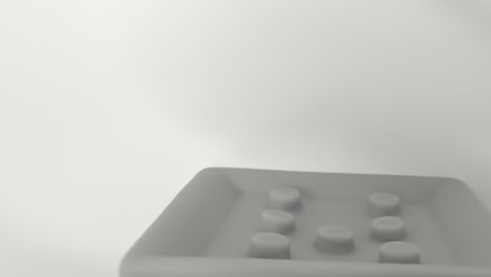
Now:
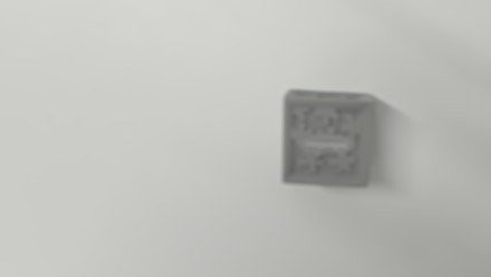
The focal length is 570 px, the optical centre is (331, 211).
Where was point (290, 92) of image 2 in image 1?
[204, 183]
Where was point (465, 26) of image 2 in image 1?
out of view
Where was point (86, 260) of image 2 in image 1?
out of view
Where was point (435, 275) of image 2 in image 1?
out of view
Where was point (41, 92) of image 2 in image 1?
out of view
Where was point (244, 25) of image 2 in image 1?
out of view
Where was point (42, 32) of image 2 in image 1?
out of view
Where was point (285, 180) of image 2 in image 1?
out of view
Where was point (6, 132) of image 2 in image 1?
out of view
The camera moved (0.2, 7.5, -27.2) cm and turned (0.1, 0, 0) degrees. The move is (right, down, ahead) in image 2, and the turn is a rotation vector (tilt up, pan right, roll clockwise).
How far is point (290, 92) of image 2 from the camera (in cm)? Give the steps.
Match in image 1: (204, 183)
Lens distortion: small
Corrected for the turn = (204, 183) rotated by (-0.1, 0, 0) degrees = (204, 184)
Disparity in y = 184 - 92 = 92 px
Pixels from centre = 184 - 211 = -27 px
Depth = (focal length * move down - pixels from centre * move ahead) / disparity = (570 * 7.5 - (-27) * (-27.2)) / 92 = (4275 - 734.4) / 92 = 3540.6 / 92 = 38.5 cm
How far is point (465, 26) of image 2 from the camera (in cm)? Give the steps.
Match in image 1: out of view, so can't triangulate
Depth by eye ~ 37.8 cm
